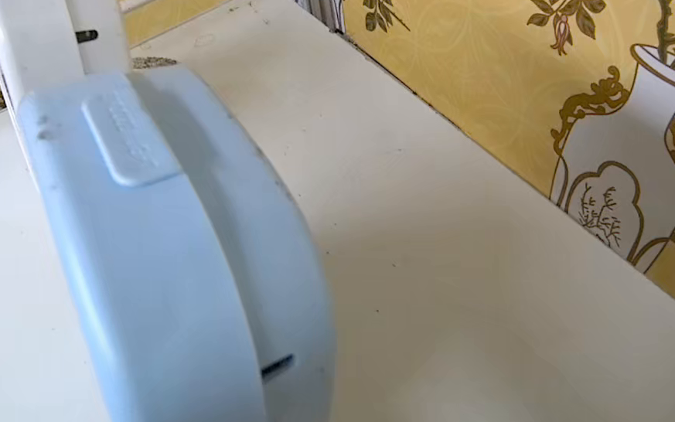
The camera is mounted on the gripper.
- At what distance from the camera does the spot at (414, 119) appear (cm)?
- 22.4 cm.
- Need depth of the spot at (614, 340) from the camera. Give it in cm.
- 16.1 cm.
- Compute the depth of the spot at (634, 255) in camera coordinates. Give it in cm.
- 58.4 cm.
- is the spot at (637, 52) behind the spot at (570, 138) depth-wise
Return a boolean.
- False
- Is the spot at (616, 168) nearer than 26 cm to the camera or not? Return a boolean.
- False
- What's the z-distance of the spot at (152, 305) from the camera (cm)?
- 8.4 cm.
